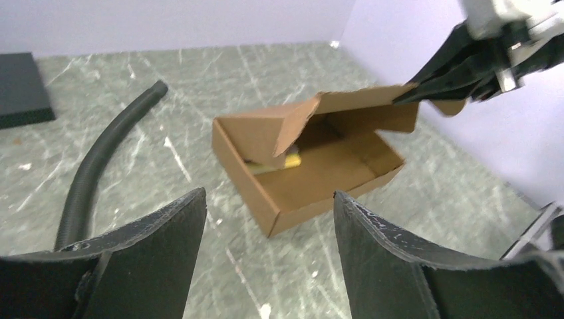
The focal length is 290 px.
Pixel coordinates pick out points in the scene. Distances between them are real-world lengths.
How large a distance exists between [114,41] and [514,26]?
2.116 ft

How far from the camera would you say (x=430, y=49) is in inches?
28.58

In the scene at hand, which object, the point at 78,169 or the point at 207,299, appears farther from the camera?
the point at 78,169

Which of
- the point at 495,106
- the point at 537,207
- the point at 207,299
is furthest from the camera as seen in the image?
the point at 495,106

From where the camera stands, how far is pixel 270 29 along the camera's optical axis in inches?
30.27

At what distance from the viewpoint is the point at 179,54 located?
0.641 metres

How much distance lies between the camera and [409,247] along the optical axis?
0.253 ft

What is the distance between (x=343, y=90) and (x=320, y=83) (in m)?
0.060

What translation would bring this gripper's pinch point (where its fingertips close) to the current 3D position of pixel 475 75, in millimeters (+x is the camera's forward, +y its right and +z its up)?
(103, 179, 94)

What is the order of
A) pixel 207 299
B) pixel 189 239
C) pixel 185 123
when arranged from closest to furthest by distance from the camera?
pixel 189 239 → pixel 207 299 → pixel 185 123

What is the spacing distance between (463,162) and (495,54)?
1.505ft

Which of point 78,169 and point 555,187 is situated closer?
point 78,169

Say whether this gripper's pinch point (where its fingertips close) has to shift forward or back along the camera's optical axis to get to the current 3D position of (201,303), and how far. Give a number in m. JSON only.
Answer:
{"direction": "forward", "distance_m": 0.161}

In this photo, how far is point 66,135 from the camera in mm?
416

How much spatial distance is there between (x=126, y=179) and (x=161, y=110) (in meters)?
0.158

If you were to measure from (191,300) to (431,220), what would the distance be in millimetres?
396

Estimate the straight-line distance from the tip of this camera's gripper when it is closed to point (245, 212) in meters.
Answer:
0.264

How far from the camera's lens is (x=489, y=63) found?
24.3cm

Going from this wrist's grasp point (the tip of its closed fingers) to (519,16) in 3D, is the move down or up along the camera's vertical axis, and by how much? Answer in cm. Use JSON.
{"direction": "up", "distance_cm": 11.2}

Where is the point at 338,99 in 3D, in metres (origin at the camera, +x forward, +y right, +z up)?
(0.300, 0.060, 0.065)

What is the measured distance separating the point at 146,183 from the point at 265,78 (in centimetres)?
37.8

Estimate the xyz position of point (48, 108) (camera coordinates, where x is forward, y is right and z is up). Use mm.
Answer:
(413, -339, 77)

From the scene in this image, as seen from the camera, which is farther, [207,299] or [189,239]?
[207,299]

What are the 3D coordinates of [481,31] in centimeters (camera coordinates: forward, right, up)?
(20.7, 14.6, 9.5)

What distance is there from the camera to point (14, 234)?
0.311 metres

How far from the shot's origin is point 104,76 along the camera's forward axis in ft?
1.726

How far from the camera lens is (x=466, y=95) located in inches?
11.80
